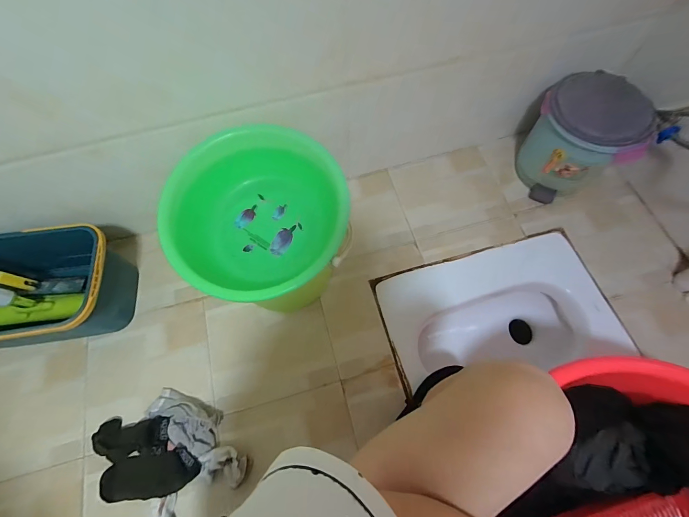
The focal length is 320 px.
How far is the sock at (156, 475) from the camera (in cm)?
68.3
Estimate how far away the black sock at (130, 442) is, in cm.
70.9
